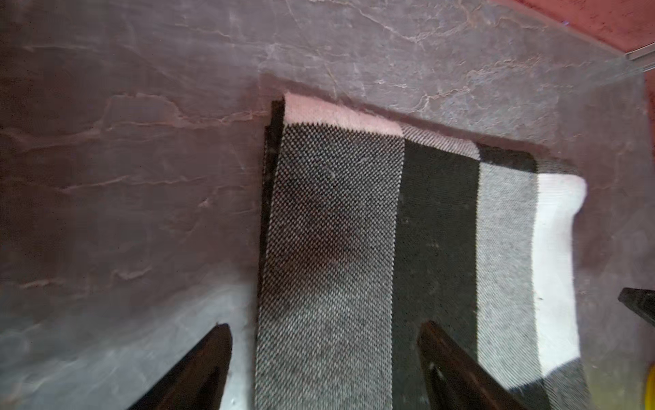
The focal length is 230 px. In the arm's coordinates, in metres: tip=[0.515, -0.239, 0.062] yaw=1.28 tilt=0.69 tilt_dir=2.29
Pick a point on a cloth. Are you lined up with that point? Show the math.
Cloth: pixel (417, 225)
Going straight down, the gripper lands at: (305, 311)
Offset right in the image ≈ 0.075 m
Offset up in the image ≈ 0.042 m
Image right, in the arm's axes = (cos(yaw), sin(yaw)) = (cos(1.28), sin(1.28)) = (0.287, 0.958)
Image up, in the arm's axes = (-sin(yaw), cos(yaw)) = (-0.958, 0.287)
Move = offset right * image right + offset up * image up = 0.075 * (0.287, 0.958) + 0.042 * (-0.958, 0.287) = (-0.019, 0.084) m
Target = tip + move = (0.515, -0.239) + (-0.019, 0.084) = (0.496, -0.155) m
Distance to move = sqrt((-0.019)^2 + 0.084^2) = 0.086 m
Lined up (within 0.02 m)? 0.086 >= 0.02, so no
